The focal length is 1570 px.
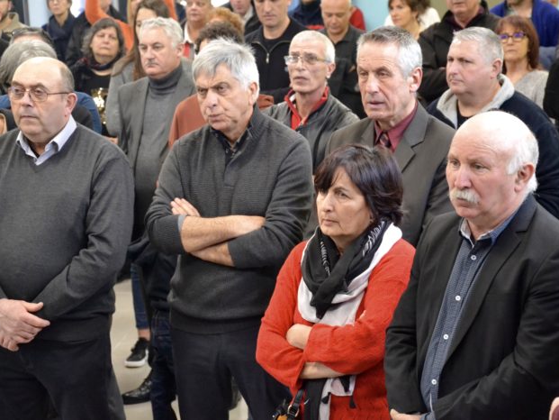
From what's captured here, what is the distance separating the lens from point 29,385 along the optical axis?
5.83m

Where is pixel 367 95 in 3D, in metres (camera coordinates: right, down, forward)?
(0.31, -0.41, 5.57)

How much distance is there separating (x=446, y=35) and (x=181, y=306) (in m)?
4.06

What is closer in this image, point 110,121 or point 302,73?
point 302,73

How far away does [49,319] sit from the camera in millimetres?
5557

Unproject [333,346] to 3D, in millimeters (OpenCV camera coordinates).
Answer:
(156, 394, 4541)

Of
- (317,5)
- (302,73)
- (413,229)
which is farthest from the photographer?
(317,5)

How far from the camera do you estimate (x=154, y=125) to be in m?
7.72

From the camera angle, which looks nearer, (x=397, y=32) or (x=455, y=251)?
(x=455, y=251)

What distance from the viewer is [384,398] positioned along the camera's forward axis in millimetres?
4647

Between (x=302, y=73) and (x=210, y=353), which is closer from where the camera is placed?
(x=210, y=353)

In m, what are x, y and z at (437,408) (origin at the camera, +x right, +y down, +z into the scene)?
(0.41, 0.52, 4.12)

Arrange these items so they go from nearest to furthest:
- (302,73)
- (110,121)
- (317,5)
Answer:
(302,73) → (110,121) → (317,5)

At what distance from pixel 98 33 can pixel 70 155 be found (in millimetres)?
5031

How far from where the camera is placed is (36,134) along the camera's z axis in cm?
568

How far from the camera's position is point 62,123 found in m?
5.79

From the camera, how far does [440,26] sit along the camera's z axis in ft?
30.2

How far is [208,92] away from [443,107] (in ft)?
5.34

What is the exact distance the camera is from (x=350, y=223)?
471 centimetres

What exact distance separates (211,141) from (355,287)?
4.07 ft

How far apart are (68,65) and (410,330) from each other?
8.43 metres

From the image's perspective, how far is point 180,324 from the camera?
5.59 metres

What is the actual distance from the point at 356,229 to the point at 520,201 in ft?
2.44
